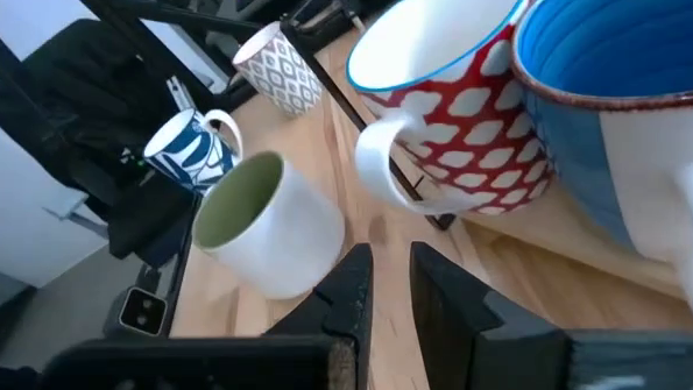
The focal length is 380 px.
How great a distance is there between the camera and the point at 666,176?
97 millimetres

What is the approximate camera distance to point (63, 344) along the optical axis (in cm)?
231.5

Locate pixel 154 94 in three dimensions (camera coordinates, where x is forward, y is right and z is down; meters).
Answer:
(1.346, -0.680, -0.355)

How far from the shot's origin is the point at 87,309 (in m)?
2.433

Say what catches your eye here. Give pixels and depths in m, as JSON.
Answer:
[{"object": "red-patterned mug", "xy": [466, 113], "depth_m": 0.147}]

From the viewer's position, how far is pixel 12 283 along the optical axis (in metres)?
3.041

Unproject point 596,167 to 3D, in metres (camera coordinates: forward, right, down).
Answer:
(0.110, 0.075, -0.008)

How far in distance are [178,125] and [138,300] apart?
200 mm

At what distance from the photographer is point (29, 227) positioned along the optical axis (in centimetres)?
272.4

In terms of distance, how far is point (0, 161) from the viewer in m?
2.389

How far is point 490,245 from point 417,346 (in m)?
0.083

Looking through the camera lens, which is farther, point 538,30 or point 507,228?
point 507,228

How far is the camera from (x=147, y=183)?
1.459 m

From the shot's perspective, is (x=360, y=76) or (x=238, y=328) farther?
(x=238, y=328)

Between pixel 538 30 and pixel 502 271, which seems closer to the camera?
pixel 538 30

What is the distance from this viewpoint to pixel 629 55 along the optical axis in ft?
0.471

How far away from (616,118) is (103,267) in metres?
3.236

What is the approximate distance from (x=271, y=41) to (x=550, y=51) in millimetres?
387
